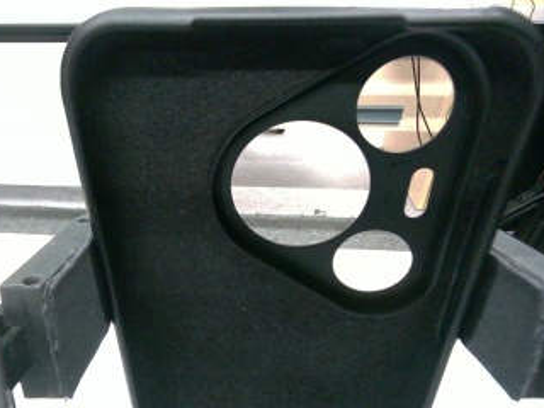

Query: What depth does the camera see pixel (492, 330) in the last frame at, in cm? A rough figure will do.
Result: The camera is 8 cm from pixel (492, 330) in the last frame.
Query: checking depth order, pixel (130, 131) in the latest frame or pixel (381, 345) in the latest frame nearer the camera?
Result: That would be pixel (130, 131) in the latest frame.
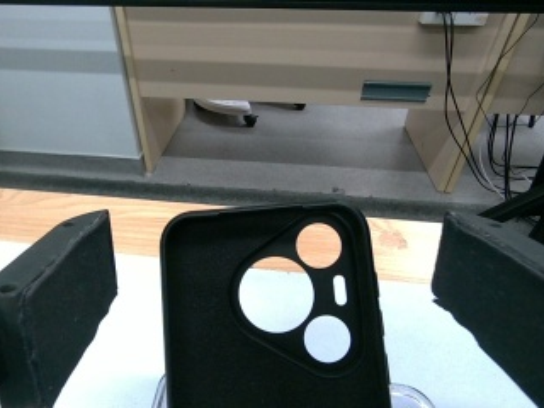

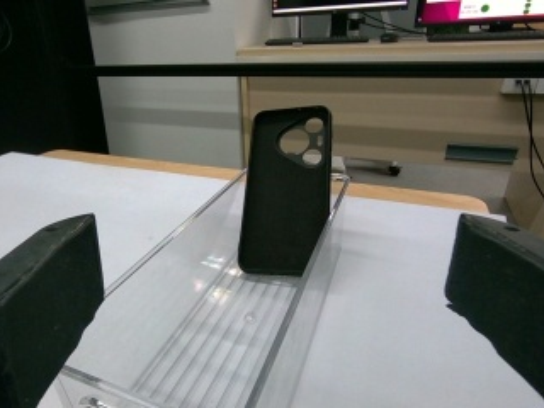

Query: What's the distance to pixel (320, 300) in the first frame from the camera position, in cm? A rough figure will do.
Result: It's roughly 8 cm from the lens.
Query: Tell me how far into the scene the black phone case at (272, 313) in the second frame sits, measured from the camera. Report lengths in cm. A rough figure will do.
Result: 25 cm, roughly.
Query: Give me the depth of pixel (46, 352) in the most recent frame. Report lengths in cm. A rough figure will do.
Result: I'd estimate 7 cm.
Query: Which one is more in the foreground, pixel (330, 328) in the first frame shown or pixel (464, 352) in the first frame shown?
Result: Pixel (330, 328) in the first frame shown is the nearer one.
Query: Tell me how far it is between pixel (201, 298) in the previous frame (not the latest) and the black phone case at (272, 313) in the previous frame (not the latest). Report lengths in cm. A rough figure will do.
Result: Straight line: 12 cm.
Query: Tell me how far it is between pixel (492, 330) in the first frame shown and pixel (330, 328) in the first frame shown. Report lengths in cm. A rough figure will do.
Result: The distance is about 3 cm.
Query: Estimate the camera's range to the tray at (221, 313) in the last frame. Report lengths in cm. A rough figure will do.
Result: Depth: 28 cm.
